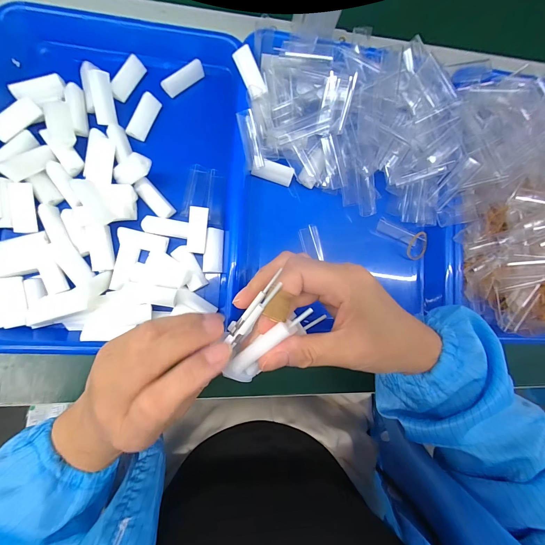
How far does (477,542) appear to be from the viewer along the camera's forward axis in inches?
7.39

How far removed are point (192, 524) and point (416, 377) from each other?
0.20 meters

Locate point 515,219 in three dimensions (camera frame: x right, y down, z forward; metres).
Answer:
(0.278, -0.060, 0.315)

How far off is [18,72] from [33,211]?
0.487 ft

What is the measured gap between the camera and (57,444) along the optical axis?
20.4 cm

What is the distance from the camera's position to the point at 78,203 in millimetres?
267

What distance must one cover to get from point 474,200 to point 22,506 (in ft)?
1.59

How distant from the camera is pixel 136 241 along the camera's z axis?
0.902ft

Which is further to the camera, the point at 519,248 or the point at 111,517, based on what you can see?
the point at 519,248

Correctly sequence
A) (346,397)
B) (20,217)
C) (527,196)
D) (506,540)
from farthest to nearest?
(346,397) > (527,196) > (20,217) > (506,540)

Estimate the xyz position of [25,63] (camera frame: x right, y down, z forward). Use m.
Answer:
(-0.253, -0.214, 0.282)

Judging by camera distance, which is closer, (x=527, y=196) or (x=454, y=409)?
(x=454, y=409)

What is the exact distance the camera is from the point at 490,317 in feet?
1.08

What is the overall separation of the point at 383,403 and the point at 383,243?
6.81 inches

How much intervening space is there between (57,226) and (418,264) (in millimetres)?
391

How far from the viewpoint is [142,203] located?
0.940ft

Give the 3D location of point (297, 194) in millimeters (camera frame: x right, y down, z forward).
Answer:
(29, -91, 320)

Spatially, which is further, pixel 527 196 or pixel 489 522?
pixel 527 196

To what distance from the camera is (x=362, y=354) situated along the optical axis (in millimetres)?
182

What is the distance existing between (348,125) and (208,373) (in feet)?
0.89

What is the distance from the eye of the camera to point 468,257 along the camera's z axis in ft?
1.08

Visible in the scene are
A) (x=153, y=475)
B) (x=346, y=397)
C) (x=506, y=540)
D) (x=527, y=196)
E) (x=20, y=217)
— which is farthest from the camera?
(x=346, y=397)

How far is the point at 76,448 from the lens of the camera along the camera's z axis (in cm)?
20.4
